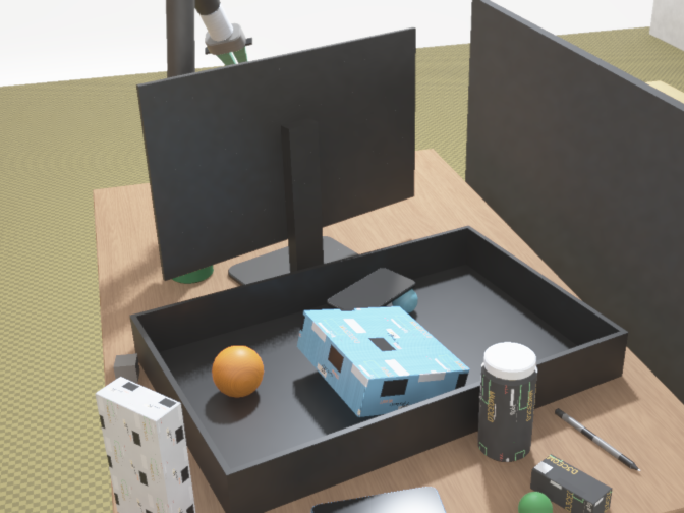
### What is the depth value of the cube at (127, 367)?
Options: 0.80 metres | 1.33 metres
1.33 metres

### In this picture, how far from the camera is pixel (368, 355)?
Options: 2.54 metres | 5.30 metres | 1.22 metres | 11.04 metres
1.22 metres

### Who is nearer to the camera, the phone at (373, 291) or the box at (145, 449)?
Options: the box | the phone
the box

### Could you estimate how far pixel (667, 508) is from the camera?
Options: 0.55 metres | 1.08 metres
1.08 metres

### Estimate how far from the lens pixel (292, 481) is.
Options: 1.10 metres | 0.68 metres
1.10 metres

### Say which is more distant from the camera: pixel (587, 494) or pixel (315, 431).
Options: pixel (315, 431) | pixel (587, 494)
pixel (315, 431)

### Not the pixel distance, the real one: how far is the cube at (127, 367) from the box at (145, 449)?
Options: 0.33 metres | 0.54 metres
0.33 metres

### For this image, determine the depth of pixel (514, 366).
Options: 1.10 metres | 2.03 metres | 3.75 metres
1.10 metres

